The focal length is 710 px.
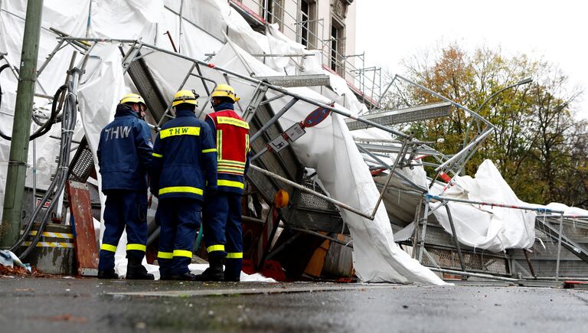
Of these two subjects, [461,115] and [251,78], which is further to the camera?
[461,115]

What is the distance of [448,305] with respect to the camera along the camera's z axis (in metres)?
4.29

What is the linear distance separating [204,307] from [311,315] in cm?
47

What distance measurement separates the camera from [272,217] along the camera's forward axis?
11.2 metres

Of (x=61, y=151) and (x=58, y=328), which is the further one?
(x=61, y=151)

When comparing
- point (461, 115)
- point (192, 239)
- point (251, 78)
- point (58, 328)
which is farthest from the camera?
point (461, 115)

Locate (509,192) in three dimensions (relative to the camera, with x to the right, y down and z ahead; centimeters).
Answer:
(435, 53, 1438)

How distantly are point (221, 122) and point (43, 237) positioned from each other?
7.25ft

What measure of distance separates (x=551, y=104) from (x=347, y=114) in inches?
1050

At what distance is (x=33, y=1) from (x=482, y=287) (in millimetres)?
6118

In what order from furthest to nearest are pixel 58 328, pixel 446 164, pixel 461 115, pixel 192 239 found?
pixel 461 115 → pixel 446 164 → pixel 192 239 → pixel 58 328

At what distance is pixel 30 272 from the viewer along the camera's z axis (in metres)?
6.86

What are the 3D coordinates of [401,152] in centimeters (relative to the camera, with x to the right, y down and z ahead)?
(142, -18, 942)

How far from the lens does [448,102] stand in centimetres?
1059

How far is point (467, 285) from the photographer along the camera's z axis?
937 centimetres

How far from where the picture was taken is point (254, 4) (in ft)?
65.8

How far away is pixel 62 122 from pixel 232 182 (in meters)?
2.11

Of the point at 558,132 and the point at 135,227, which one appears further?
the point at 558,132

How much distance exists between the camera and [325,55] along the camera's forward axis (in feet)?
78.0

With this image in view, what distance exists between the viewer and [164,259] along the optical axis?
6.63 meters

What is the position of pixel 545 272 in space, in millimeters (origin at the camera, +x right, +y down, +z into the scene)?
(4756, 1998, 13469)

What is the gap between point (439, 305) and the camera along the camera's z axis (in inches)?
167

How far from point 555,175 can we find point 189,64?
26.8 metres
